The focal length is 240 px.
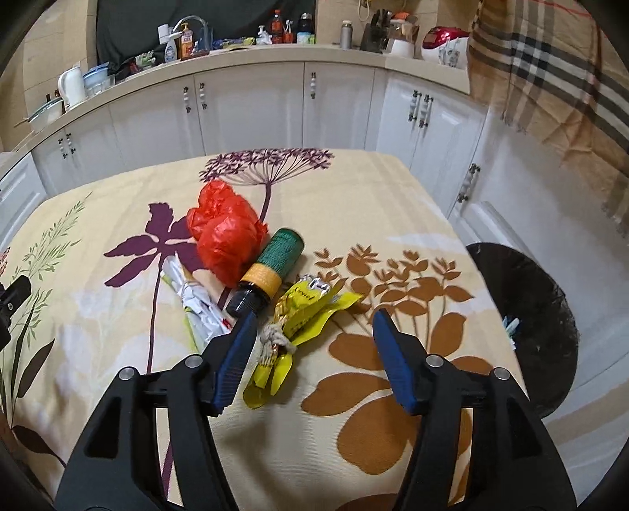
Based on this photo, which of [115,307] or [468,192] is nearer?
[115,307]

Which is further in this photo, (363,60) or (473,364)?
(363,60)

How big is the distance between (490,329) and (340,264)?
12.8 cm

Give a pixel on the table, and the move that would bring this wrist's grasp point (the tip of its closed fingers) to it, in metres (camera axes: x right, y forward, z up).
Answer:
[394,204], offset (0.078, 0.105, 0.086)

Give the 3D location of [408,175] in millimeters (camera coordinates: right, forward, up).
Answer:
(118, 282, 98)

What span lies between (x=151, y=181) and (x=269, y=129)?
802mm

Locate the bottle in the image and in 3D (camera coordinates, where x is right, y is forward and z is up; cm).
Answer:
[271,267], at (-2.7, 14.9, -0.9)

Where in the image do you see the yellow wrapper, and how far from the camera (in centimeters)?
(298, 314), 12.9 centimeters

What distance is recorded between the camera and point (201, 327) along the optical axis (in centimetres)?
12.0

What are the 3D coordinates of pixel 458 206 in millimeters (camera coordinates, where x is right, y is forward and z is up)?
(408, 601, 134)

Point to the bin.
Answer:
[542,314]

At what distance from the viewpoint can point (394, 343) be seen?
8.9 cm

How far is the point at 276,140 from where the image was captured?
985 millimetres

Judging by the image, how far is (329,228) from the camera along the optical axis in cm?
20.7

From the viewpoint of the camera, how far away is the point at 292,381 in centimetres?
12.1

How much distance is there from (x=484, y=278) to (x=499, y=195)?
0.268 metres

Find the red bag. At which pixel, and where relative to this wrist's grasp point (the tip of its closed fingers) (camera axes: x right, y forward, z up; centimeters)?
(225, 231), offset (-5.7, 1.2, 5.0)

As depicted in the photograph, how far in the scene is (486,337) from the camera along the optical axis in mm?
135

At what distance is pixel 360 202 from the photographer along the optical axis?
0.234 m

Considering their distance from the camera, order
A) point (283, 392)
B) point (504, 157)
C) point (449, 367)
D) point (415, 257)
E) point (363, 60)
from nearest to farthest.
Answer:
point (449, 367)
point (283, 392)
point (415, 257)
point (504, 157)
point (363, 60)

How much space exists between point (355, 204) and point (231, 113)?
0.901 meters

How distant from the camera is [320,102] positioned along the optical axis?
0.883m
